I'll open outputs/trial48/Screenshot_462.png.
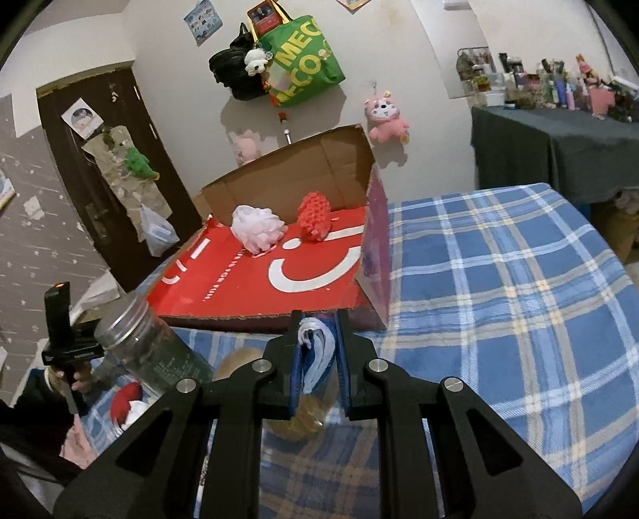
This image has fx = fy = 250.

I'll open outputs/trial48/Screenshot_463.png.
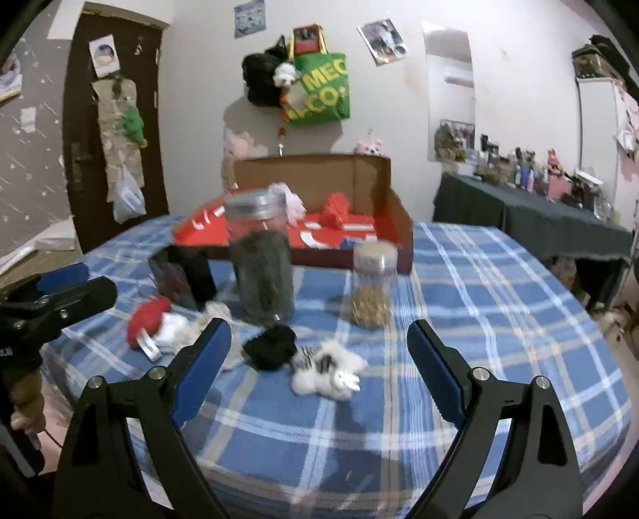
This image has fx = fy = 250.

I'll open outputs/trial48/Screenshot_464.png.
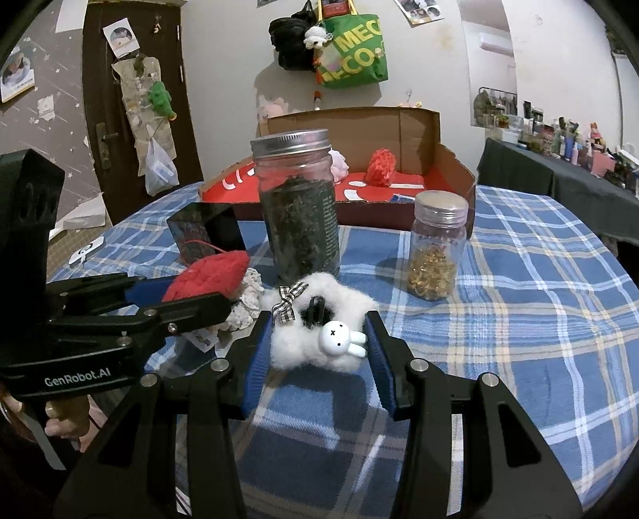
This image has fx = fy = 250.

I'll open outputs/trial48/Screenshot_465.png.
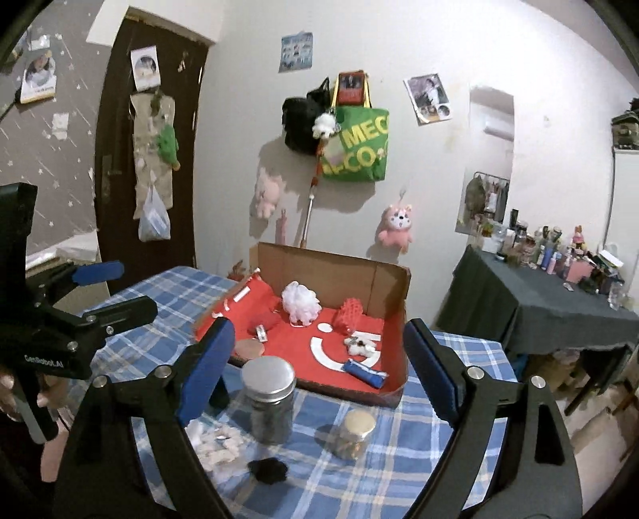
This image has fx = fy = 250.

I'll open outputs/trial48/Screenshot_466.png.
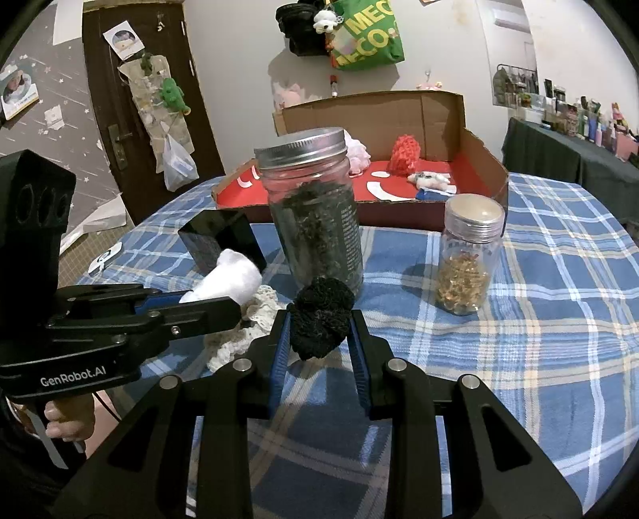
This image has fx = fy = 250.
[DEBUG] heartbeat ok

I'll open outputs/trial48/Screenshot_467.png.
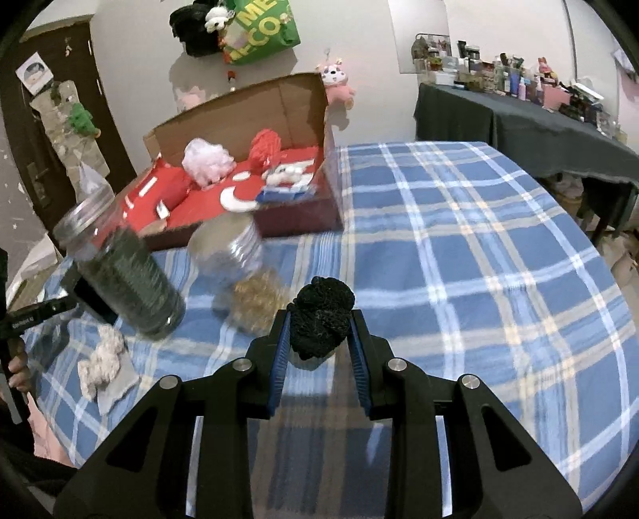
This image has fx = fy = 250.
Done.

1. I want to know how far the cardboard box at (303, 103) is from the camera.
Approx. 36.3 cm
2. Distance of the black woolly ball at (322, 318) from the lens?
Approx. 10.9 cm
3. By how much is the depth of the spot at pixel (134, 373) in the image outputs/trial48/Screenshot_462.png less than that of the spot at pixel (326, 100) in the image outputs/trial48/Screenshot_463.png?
85.3 cm
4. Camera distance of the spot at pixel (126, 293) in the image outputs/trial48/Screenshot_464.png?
Approx. 12.6 cm
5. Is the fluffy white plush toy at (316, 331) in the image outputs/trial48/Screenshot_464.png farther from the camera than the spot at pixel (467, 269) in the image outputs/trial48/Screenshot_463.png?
No
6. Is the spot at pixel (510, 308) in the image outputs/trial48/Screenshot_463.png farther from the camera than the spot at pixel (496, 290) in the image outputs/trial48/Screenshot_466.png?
Yes
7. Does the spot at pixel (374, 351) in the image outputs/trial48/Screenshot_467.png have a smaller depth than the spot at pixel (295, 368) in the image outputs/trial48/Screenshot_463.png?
Yes
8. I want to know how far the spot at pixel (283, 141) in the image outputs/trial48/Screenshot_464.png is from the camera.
Approx. 14.0 cm
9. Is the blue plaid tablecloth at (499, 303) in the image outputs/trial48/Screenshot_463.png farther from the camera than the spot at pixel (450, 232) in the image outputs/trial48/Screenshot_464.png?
Yes
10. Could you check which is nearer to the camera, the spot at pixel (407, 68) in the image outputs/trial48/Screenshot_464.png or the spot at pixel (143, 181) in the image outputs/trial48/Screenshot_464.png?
The spot at pixel (407, 68) in the image outputs/trial48/Screenshot_464.png
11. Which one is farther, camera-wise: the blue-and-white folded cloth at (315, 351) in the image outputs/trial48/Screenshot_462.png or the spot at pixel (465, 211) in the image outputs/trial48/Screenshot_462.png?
The spot at pixel (465, 211) in the image outputs/trial48/Screenshot_462.png
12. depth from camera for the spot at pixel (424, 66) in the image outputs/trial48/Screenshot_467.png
Approx. 83.9 cm
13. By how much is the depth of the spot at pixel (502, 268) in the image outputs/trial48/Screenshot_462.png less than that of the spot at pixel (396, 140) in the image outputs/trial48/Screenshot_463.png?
101.1 cm
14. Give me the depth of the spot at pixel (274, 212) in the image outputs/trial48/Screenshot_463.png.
Approx. 19.9 cm
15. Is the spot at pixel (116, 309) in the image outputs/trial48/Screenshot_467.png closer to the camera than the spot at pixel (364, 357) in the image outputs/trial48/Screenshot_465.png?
Yes
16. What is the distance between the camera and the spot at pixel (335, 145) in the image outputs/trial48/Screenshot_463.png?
Approx. 127.2 cm
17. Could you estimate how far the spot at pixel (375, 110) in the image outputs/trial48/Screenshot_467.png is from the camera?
Approx. 107.0 cm
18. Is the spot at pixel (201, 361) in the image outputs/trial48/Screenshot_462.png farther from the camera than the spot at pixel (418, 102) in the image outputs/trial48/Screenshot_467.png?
No
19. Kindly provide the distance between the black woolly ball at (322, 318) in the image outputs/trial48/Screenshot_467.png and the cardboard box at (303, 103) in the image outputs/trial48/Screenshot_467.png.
Approx. 38.3 cm
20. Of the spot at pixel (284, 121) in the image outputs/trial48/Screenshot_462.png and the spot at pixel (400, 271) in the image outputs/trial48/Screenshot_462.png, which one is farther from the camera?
The spot at pixel (284, 121) in the image outputs/trial48/Screenshot_462.png
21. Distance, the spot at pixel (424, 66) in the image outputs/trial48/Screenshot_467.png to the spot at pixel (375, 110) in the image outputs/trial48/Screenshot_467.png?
Approx. 36.5 cm
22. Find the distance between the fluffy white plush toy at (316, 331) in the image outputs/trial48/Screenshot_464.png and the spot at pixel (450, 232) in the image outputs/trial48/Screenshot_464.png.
Approx. 11.4 cm
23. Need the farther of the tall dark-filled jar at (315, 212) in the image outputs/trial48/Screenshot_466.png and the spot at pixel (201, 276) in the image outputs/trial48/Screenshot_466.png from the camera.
The spot at pixel (201, 276) in the image outputs/trial48/Screenshot_466.png
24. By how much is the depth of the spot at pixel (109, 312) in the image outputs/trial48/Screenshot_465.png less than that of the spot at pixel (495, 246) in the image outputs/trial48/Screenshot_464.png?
12.6 cm
